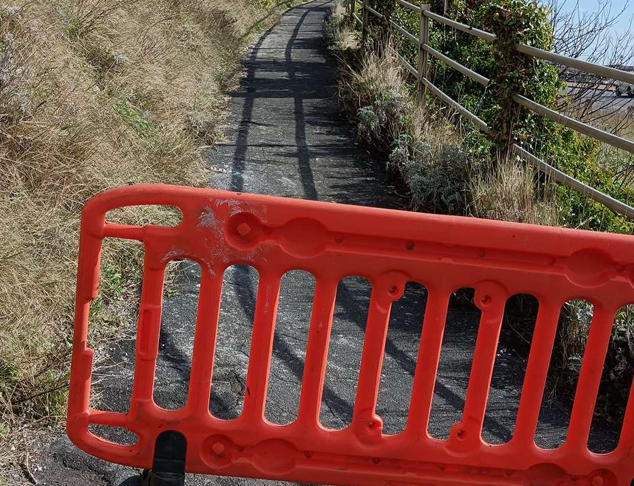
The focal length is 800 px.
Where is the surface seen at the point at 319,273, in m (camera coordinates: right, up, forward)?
(0.01, -0.11, 2.98)

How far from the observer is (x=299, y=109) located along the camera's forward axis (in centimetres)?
1163

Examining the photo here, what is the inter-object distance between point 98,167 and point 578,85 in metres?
5.48

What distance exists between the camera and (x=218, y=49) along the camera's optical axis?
13374mm

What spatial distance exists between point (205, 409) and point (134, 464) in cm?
36

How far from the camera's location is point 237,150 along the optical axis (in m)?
9.03

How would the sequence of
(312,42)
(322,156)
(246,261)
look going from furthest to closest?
1. (312,42)
2. (322,156)
3. (246,261)

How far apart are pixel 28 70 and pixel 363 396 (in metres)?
4.21

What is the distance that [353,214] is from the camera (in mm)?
2913

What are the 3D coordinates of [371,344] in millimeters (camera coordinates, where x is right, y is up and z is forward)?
(204, -384, 3082)

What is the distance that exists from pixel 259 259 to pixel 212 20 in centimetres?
1219

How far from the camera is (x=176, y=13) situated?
11801 millimetres

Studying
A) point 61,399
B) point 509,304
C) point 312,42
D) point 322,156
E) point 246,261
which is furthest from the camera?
point 312,42

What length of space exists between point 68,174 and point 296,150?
4159 millimetres

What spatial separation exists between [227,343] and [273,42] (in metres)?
14.6

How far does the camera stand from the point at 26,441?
11.5ft

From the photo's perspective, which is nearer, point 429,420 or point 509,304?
point 429,420

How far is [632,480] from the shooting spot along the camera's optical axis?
10.5ft

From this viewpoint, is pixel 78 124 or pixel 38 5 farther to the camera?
pixel 38 5

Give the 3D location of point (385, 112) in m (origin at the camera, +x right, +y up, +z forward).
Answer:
(0.80, 1.54, 9.40)

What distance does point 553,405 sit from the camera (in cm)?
435

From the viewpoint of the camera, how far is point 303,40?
61.8 feet

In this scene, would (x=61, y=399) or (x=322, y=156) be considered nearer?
(x=61, y=399)
